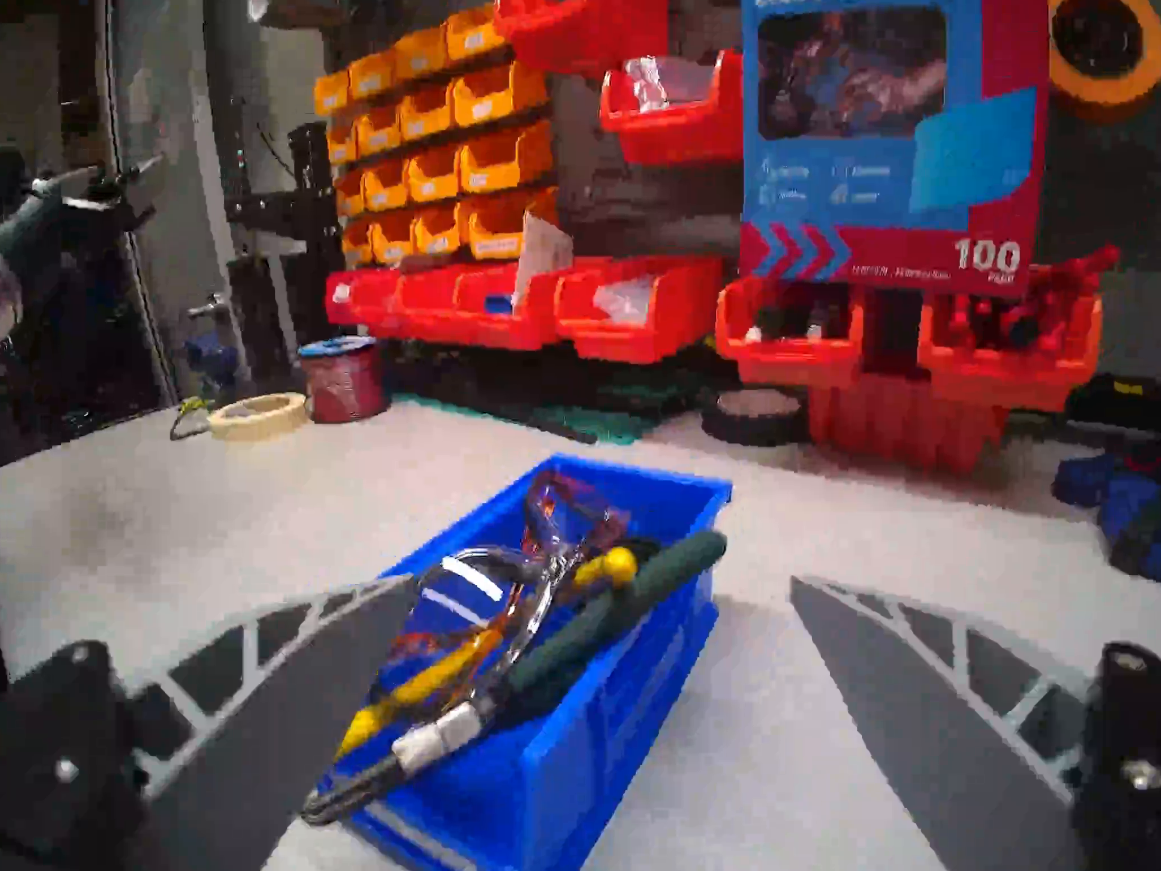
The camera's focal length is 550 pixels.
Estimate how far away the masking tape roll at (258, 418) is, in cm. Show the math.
True span ≈ 10.7 cm
Edge pixels: (210, 427), (305, 409)
Apparent span = √((305 - 210)² + (427 - 409)²) = 97 px
Distance = focal length · true span / apparent span = 550 · 10.7 / 97 = 60.7 cm
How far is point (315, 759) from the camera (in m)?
0.074
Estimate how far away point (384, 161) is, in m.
0.769
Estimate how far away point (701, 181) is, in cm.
56.3
